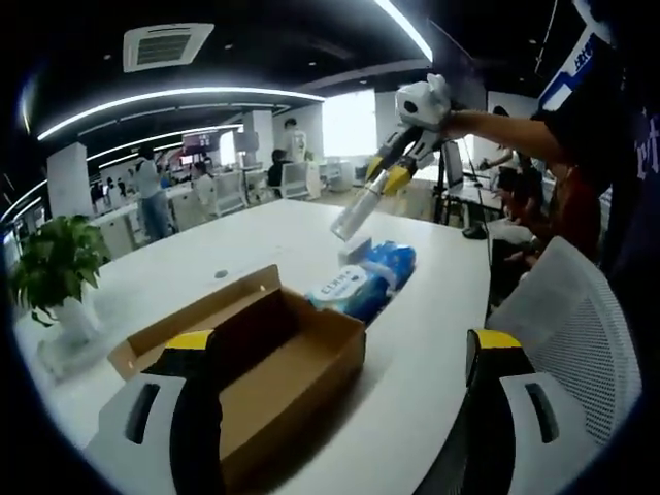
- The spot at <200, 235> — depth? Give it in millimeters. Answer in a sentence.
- Seen from the camera, the spot at <200, 235> lies at a depth of 812 millimeters.
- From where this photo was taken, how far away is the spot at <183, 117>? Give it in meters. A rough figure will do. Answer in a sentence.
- The spot at <183, 117> has a depth from the camera of 4.05 meters.
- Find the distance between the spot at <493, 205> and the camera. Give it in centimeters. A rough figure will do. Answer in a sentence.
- The estimated depth of the spot at <493, 205> from the camera is 72 centimeters.
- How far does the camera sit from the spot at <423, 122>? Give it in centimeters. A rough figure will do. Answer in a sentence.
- The range from the camera to the spot at <423, 122> is 27 centimeters.
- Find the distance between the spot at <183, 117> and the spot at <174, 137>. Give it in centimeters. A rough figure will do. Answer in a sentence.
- The spot at <183, 117> and the spot at <174, 137> sit about 74 centimeters from each other.
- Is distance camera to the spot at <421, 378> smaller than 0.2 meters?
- No.
